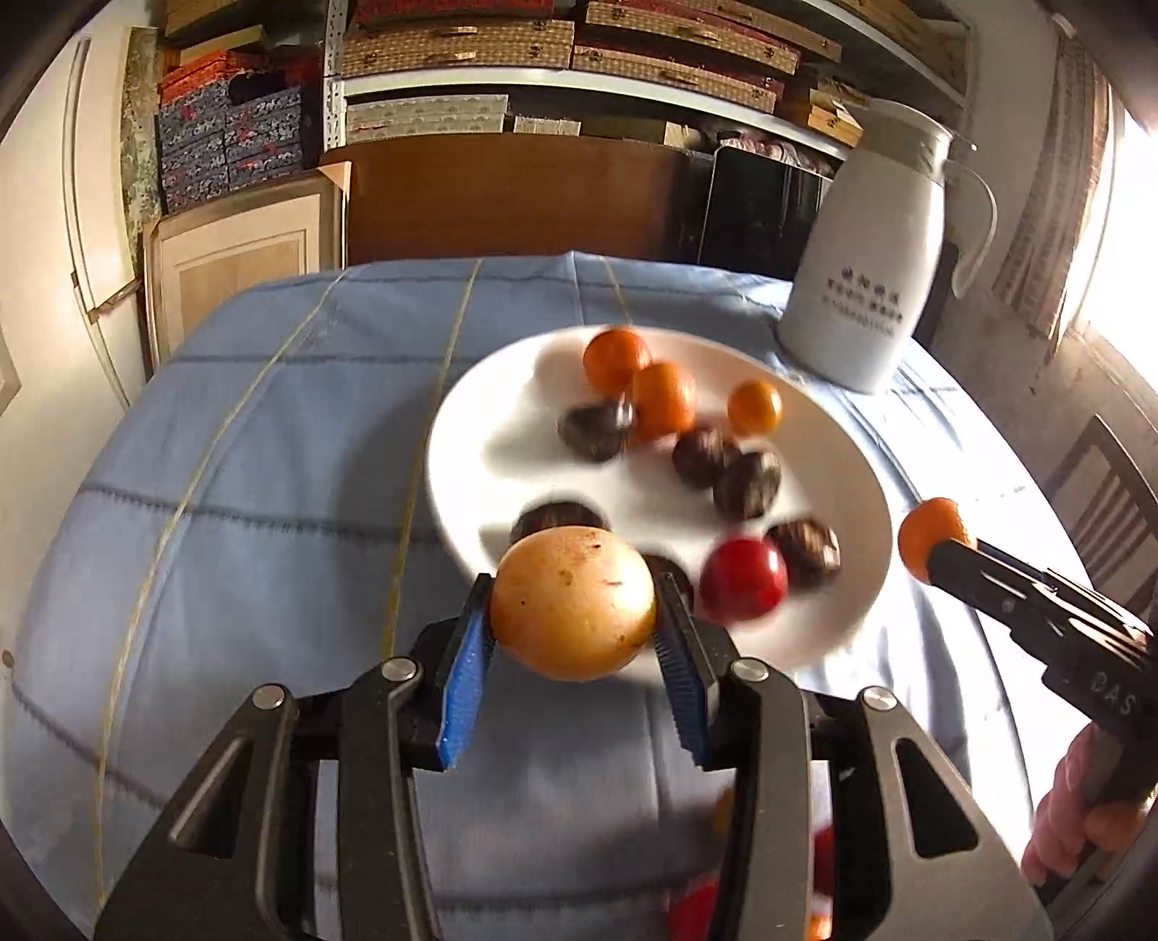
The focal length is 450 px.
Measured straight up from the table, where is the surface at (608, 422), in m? 0.036 m
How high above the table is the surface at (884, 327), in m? 0.072 m
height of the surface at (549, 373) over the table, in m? 0.016 m
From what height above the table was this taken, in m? 0.178 m
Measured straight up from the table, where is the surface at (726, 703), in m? 0.100 m
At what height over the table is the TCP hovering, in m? 0.061 m
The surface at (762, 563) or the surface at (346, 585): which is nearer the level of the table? The surface at (346, 585)
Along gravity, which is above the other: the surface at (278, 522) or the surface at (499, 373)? The surface at (499, 373)
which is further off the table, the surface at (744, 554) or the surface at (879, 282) The surface at (879, 282)
